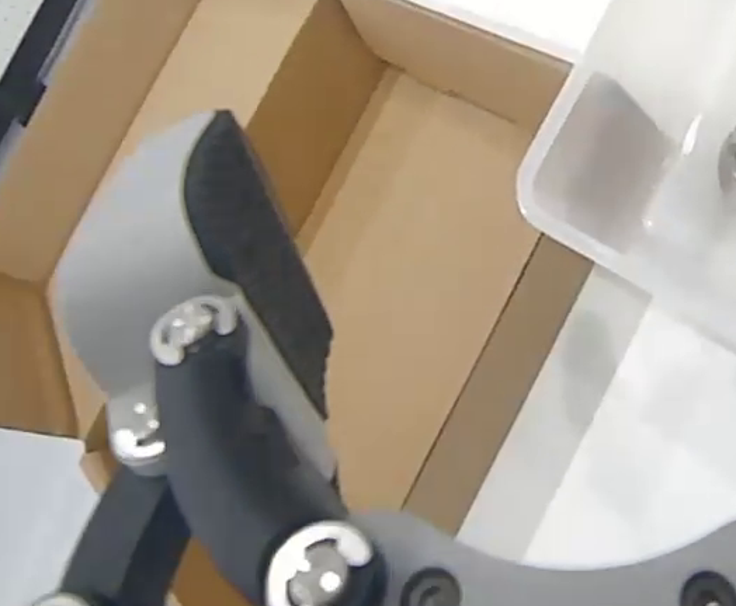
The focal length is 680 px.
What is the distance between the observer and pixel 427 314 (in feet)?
1.282

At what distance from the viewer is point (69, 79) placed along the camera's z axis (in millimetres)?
580

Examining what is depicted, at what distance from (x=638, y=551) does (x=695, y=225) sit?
0.144m

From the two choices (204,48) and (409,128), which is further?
(204,48)

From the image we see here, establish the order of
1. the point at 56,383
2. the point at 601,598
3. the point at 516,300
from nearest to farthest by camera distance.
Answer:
1. the point at 601,598
2. the point at 516,300
3. the point at 56,383

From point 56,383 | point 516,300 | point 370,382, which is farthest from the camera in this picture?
point 56,383

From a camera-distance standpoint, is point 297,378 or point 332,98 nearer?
point 297,378

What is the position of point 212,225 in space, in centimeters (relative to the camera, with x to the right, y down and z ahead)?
(-2.1, -1.1, 9.8)

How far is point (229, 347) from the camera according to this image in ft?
0.298

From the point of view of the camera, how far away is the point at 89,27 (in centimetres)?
57.0

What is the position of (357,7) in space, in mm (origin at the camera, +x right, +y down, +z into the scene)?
(-11, -174, 389)

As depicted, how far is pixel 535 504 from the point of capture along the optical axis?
13.14 inches

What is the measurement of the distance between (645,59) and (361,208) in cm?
21.5

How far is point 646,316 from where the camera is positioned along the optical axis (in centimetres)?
30.2

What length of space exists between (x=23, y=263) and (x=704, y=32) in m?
0.546

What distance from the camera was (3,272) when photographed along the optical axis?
1.946 ft

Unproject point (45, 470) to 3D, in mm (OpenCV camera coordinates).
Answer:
(-610, 310, 1556)

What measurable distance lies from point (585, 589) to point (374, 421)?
34.3 centimetres

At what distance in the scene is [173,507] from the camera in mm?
98

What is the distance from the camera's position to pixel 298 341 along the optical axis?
105mm

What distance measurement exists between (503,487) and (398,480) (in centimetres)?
6.7

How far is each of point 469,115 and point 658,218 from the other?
0.137 m

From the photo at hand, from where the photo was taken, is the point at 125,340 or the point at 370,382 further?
the point at 370,382
